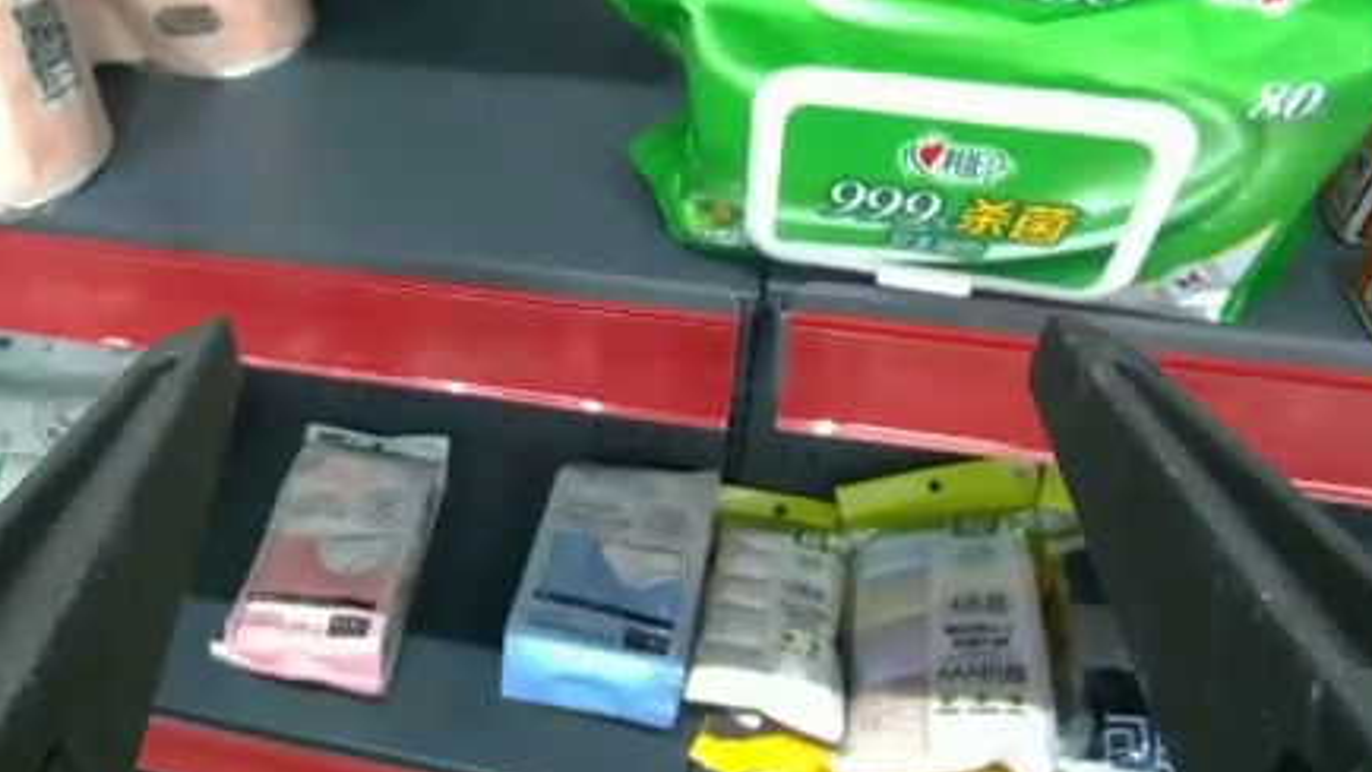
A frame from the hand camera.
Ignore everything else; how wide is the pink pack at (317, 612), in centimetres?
11.7 centimetres

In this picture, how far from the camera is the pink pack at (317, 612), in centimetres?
71.8 centimetres

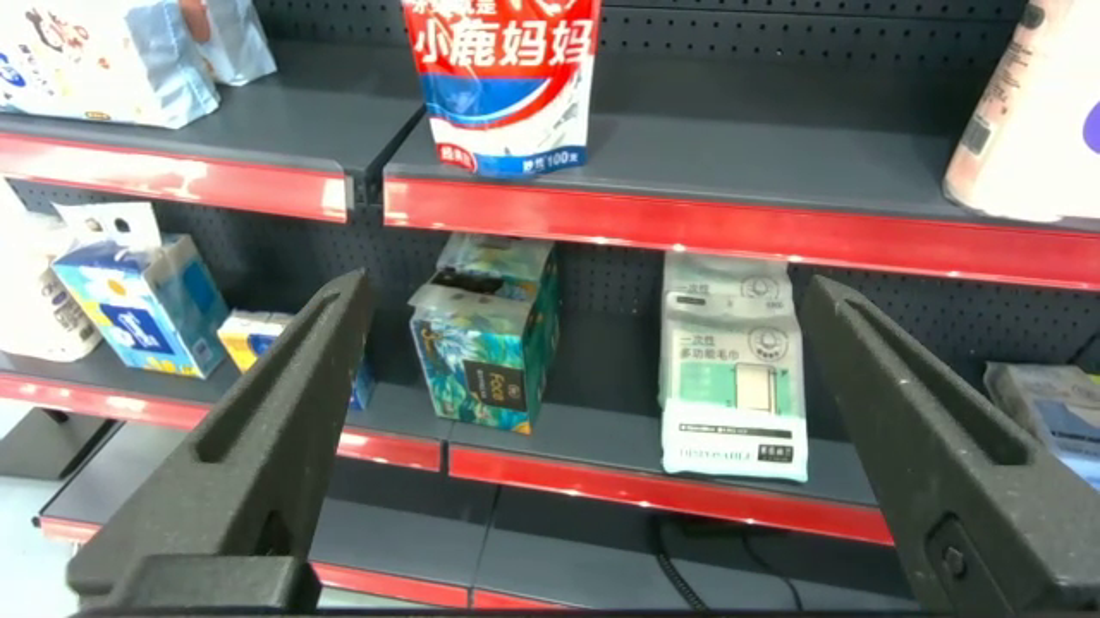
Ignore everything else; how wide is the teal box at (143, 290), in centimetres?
20.3 centimetres

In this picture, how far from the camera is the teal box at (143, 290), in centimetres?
68.3 centimetres

